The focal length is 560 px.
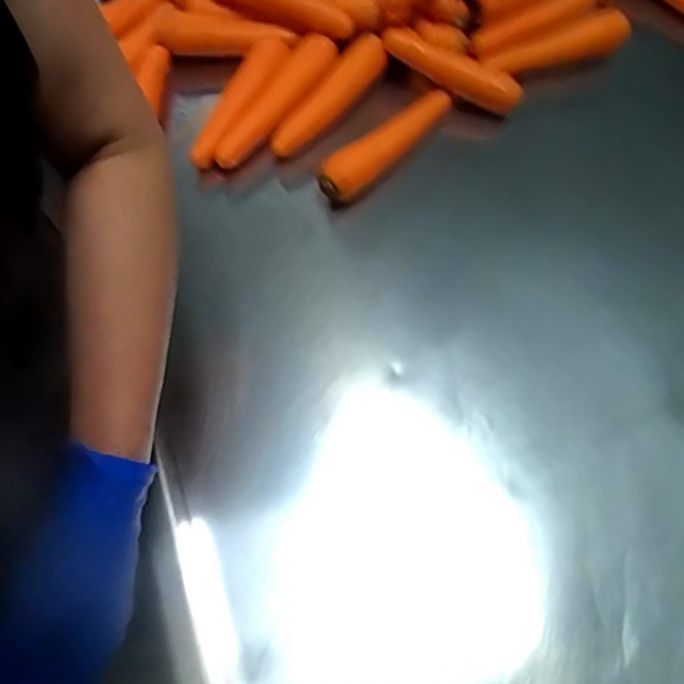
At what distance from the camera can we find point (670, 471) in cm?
47.1

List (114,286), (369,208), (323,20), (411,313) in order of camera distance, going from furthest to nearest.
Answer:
(369,208)
(323,20)
(411,313)
(114,286)

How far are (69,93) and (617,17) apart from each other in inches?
28.92

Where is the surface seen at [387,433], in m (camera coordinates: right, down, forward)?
(0.042, 0.083, 0.510)

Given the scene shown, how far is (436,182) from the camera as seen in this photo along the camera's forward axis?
778mm

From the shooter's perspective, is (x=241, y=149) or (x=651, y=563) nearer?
(x=651, y=563)

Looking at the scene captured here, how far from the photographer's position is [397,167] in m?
0.78

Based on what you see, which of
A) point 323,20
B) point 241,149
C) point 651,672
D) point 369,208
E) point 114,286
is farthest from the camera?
point 369,208

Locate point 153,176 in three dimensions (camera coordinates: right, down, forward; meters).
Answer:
(-0.117, -0.103, 0.351)

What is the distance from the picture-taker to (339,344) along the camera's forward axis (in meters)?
0.53

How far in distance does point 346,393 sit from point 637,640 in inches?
11.76

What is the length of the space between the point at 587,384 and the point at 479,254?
31.7cm

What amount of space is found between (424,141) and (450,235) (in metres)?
0.14

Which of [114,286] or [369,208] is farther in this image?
[369,208]

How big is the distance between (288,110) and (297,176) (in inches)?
4.51

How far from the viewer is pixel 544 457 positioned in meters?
0.47

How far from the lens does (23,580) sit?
367 millimetres

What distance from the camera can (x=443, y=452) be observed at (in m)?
0.49

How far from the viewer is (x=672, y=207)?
3.024 ft

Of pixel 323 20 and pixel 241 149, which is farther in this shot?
pixel 323 20

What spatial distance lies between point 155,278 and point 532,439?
1.066ft

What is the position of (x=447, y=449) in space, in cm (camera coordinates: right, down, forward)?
(9.1, 9.3, 48.9)

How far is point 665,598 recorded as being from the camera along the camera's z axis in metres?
0.44
